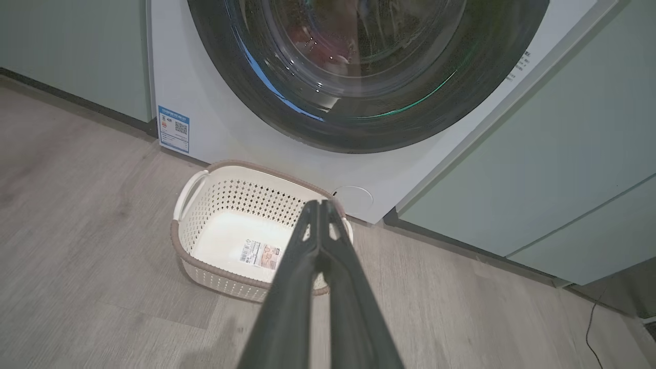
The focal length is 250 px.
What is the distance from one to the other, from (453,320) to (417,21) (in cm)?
70.5

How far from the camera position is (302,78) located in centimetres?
46.3

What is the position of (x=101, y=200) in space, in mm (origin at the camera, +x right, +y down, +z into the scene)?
(-474, 51, 517)

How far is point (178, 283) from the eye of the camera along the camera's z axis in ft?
1.52

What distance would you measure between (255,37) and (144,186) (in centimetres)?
42.3

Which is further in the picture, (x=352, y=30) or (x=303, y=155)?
(x=303, y=155)

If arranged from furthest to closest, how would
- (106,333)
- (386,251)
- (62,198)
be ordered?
(386,251) > (62,198) > (106,333)

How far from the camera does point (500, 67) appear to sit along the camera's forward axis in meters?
0.36

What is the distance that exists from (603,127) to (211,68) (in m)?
0.73

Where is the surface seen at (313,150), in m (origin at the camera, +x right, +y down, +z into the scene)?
(-0.029, -0.057, 0.555)

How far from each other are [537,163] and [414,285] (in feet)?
1.36

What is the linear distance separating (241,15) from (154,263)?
0.47 metres

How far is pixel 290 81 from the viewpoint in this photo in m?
0.46

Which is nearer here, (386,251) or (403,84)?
(403,84)

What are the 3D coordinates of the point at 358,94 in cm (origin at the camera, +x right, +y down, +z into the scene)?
(5.9, -15.3, 46.9)

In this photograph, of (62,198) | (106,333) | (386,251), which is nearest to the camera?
(106,333)

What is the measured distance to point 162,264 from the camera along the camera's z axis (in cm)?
47.6

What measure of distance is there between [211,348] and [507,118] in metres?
0.66

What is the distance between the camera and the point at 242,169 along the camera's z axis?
52.1 centimetres

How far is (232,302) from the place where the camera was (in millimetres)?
478

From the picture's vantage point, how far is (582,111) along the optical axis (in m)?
0.42

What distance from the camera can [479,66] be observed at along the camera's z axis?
37.0 centimetres
